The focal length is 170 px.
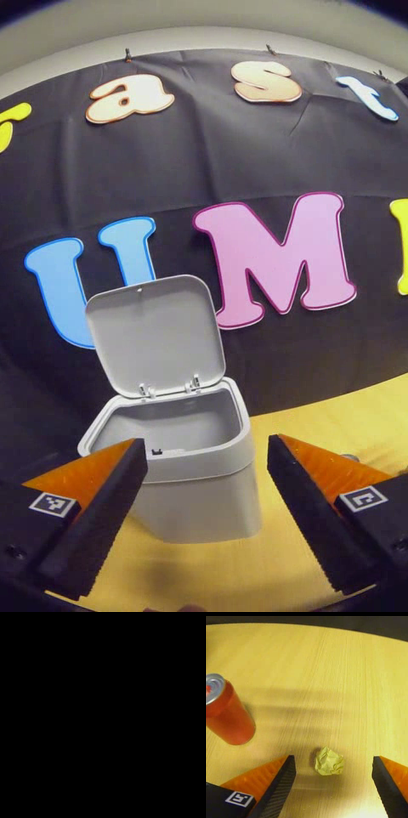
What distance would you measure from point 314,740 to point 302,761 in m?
0.04

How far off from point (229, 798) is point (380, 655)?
1.409 ft

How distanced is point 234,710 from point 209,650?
34.7 centimetres

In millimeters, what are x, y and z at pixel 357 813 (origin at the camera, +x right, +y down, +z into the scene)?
(62, 156, 182)

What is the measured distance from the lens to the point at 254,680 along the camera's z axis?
30.9 cm

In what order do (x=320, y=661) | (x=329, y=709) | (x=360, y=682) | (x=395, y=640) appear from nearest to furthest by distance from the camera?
(x=329, y=709) → (x=360, y=682) → (x=320, y=661) → (x=395, y=640)

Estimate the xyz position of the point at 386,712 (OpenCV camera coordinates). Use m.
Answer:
(0.141, -0.007, 0.269)

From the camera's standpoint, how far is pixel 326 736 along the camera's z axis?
0.25 meters

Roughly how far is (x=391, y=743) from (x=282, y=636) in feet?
1.31

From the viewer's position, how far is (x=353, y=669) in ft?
1.07

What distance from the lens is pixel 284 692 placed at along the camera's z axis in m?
0.29

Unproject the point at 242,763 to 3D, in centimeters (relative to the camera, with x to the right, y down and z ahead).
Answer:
(-9.8, 8.2, 22.4)

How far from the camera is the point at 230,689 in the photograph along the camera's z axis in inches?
6.54

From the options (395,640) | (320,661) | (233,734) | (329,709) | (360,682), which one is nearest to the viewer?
(233,734)

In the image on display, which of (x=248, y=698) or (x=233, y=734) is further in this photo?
(x=248, y=698)

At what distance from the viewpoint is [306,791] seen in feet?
0.67

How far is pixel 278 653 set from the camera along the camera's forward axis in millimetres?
357

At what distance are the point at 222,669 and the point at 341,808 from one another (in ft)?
1.25

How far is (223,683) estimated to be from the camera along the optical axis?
0.16 metres

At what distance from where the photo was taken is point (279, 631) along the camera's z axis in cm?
41.9

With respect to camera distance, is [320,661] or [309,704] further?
[320,661]

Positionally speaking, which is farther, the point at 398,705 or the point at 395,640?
the point at 395,640
